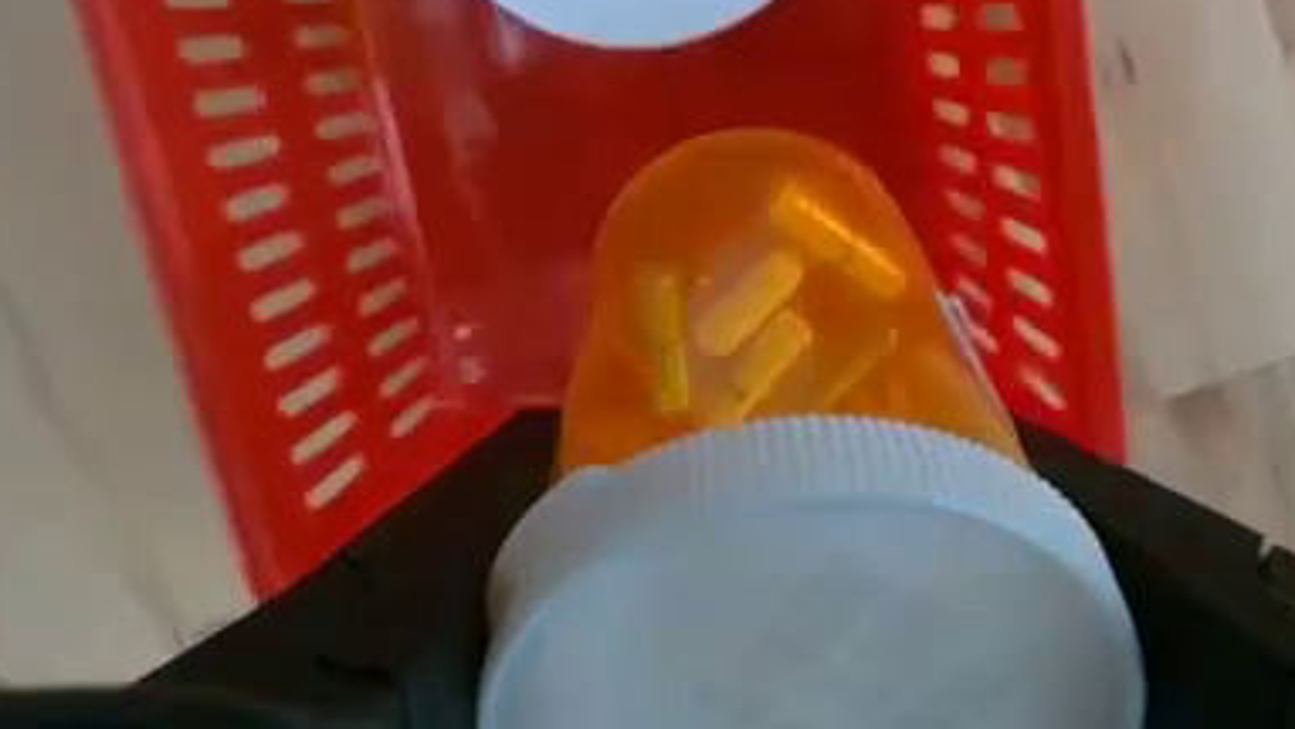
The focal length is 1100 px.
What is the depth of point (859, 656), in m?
0.068
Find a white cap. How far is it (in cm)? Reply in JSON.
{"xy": [815, 679], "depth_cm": 6.9}
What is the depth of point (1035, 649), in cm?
6.8
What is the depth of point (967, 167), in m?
0.159
